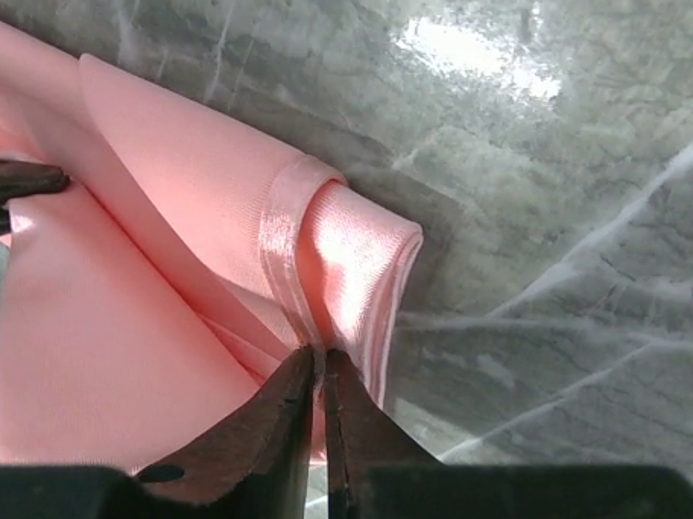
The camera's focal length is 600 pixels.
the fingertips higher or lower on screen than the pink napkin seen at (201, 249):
Lower.
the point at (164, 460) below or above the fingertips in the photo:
Below.
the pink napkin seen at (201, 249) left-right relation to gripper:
Left.
